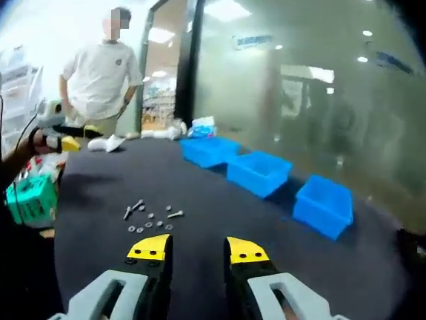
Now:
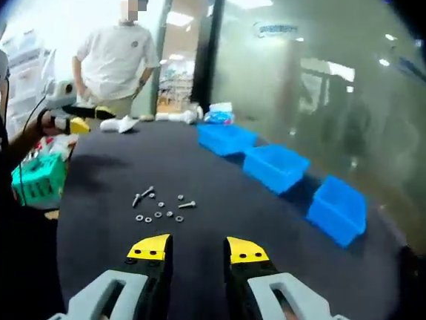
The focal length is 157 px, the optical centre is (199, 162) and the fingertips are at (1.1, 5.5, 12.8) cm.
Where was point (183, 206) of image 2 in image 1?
[171, 215]
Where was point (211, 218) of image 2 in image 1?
[199, 225]
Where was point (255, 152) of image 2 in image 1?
[238, 161]
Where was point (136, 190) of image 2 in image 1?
[127, 203]
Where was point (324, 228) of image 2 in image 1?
[312, 224]
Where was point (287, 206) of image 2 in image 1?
[274, 208]
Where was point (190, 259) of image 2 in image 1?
[190, 261]
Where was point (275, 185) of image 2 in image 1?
[260, 190]
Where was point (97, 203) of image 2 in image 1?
[90, 217]
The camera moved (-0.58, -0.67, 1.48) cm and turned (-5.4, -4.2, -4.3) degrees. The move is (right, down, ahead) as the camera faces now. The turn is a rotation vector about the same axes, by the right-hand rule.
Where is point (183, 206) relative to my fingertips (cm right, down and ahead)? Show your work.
Match in image 1: (171, 215)
Lens distortion: small
Corrected for the turn = (171, 215) rotated by (5.4, 4.2, 4.3) degrees = (180, 197)
Disparity in y = 197 - 206 = -9 px, too small to triangulate
Estimated depth ~ 22.5 cm
Right of the camera = (x - centre x) * depth / focal length = (183 - 199) * 22.5 / 157 = -2.3 cm
Down from the camera = (y - centre y) * depth / focal length = (206 - 162) * 22.5 / 157 = 6.3 cm
Offset = (right, down, depth) - fingertips = (-2.3, 6.3, 22.5) - (1.1, 5.5, 12.8) = (-3.4, 0.8, 9.7) cm
Between the fingers? no
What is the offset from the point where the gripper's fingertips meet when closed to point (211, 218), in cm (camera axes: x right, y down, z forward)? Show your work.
Match in image 1: (199, 225)
Lens distortion: small
Corrected for the turn = (199, 225) rotated by (5.4, 4.2, 4.3) degrees = (206, 209)
Disparity in y = 209 - 218 = -9 px, too small to triangulate
Estimated depth ~ 21.3 cm
Right of the camera ~ 1.7 cm
Down from the camera ~ 7.9 cm
Offset = (right, down, depth) - fingertips = (1.7, 7.9, 21.3) - (1.1, 5.5, 12.8) = (0.6, 2.4, 8.5) cm
Between the fingers? no
